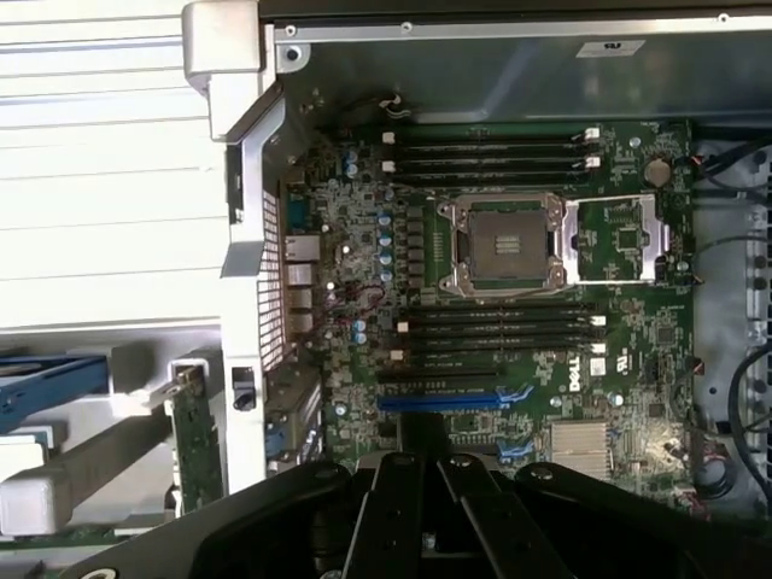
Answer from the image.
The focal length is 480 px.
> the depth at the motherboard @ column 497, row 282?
Approx. 0.357 m
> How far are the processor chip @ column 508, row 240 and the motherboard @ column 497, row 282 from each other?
Approx. 0.032 m
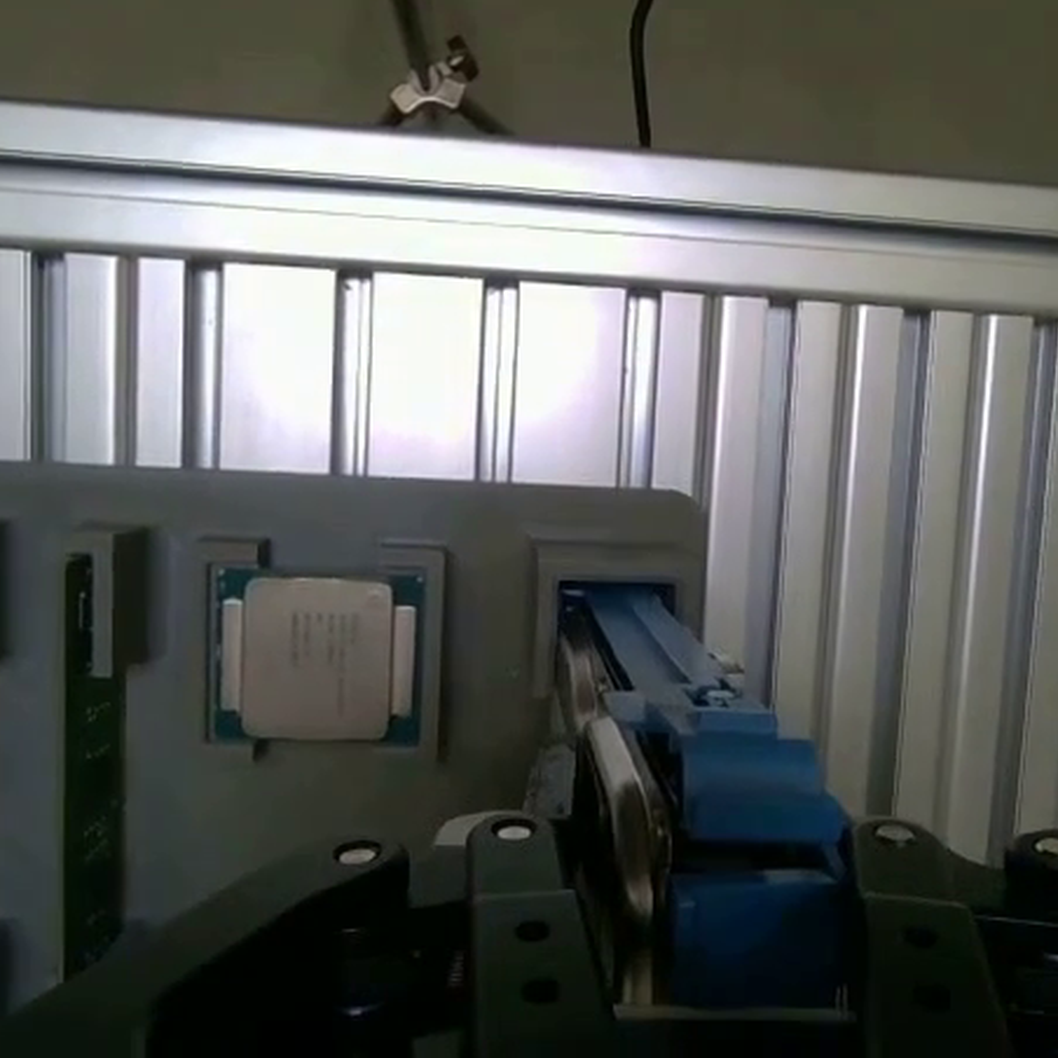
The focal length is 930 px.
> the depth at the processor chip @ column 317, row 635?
Approx. 0.236 m
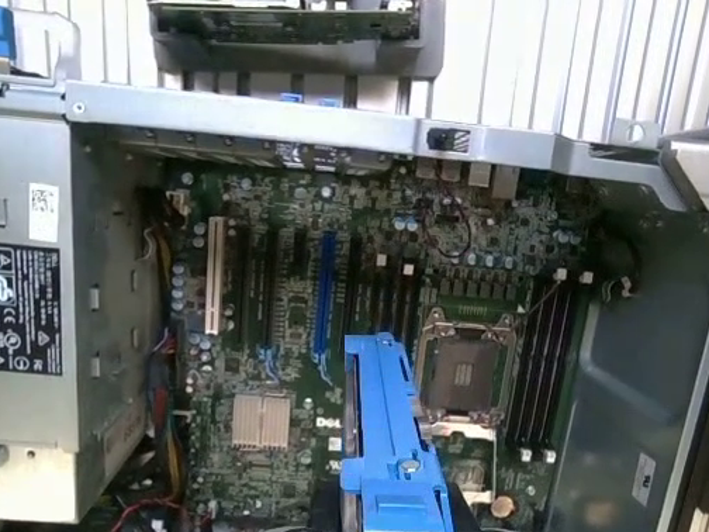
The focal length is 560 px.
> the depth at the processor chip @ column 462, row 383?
Approx. 0.445 m
